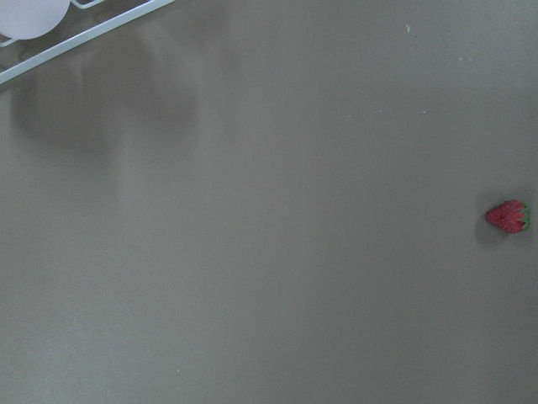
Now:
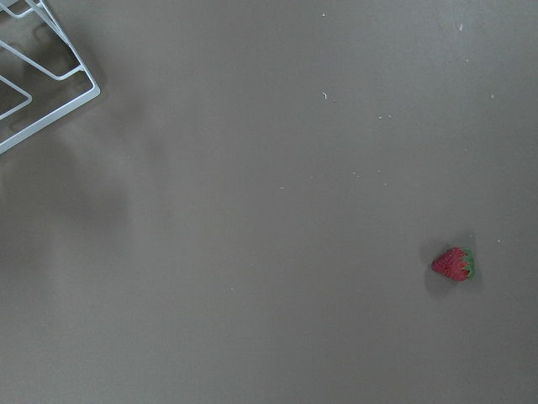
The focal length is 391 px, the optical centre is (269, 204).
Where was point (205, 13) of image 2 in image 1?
out of view
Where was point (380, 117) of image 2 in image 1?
[460, 59]
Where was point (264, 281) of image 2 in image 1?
[318, 204]
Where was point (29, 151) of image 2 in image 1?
[110, 44]
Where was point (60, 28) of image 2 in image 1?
out of view
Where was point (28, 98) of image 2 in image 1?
out of view
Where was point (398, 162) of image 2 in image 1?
[470, 108]
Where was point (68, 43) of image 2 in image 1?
out of view
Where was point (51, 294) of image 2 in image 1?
[116, 184]
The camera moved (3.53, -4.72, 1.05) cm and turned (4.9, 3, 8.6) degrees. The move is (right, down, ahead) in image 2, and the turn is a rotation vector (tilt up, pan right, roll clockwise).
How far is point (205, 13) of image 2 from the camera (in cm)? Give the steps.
In image 1: out of view, so can't triangulate
Estimated depth ≈ 40.0 cm
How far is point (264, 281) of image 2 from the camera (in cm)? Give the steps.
In image 1: (318, 204)
Lens distortion: small
With the camera's turn undone = (318, 204) rotated by (-4.9, -3, -8.6) degrees = (299, 232)
Disparity in y = 232 − 281 = -49 px
Pixels from centre = 232 − 204 = 28 px
Depth = (focal length × move down − pixels from centre × move ahead) ÷ disparity = (391 × (-4.72) − 28 × 1.05) ÷ (-49) = (-1845.52 − 29.4) ÷ (-49) = -1874.92 ÷ (-49) = 38.3 cm
